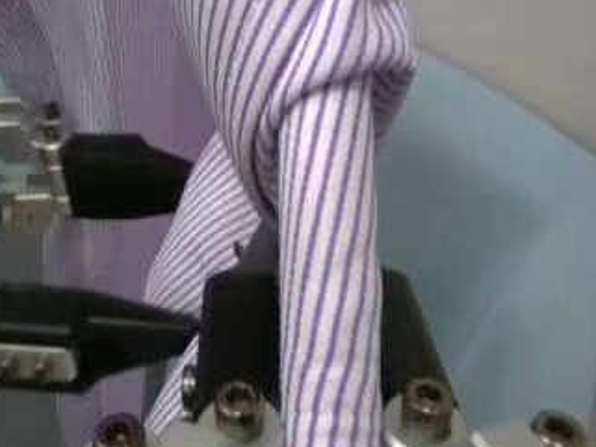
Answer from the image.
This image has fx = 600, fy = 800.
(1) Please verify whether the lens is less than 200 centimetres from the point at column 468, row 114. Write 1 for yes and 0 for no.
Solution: 1
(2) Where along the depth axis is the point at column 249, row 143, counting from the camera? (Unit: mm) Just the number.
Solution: 117
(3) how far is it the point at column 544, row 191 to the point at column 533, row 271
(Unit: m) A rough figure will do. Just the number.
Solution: 0.07
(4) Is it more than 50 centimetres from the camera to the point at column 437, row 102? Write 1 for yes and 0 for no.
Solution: 1
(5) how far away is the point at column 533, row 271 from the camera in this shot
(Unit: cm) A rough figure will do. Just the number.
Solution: 72
